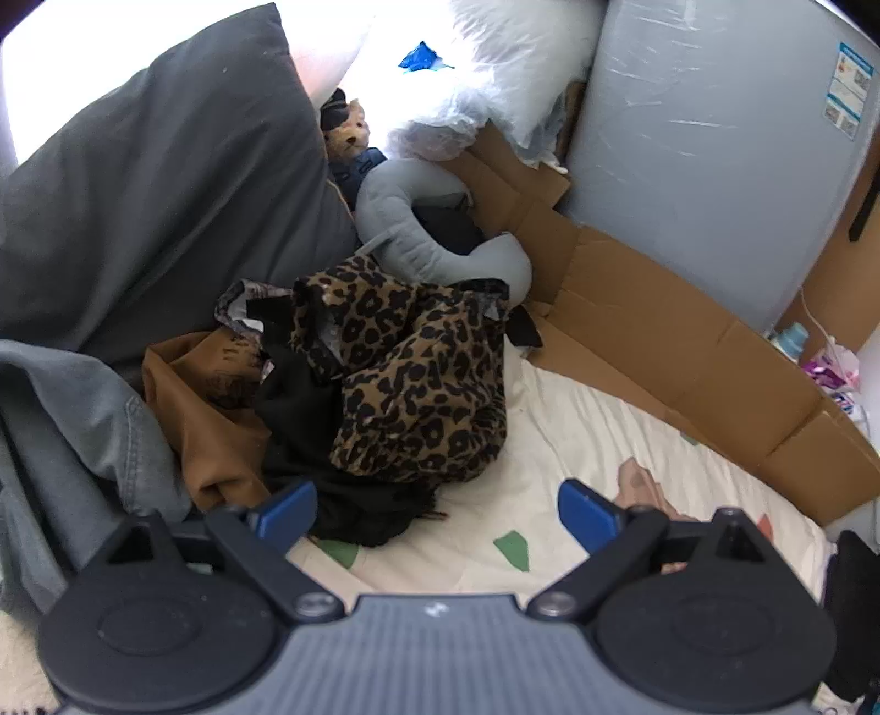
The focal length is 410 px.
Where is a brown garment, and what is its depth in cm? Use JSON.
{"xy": [199, 378], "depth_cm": 38.1}
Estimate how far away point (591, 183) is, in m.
0.573
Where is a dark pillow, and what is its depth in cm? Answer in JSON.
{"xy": [187, 182], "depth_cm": 32.7}
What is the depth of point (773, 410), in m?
0.499
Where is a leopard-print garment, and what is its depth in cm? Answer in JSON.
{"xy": [417, 356], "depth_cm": 35.0}
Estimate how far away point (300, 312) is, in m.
0.359
